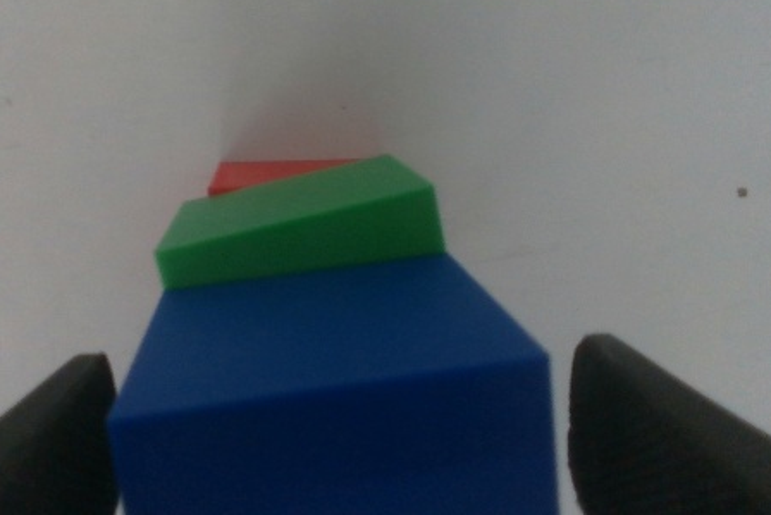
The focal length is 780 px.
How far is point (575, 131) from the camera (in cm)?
23.3
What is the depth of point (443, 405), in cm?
10.4
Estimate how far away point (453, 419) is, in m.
0.105
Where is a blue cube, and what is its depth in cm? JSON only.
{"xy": [338, 388], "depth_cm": 10.0}
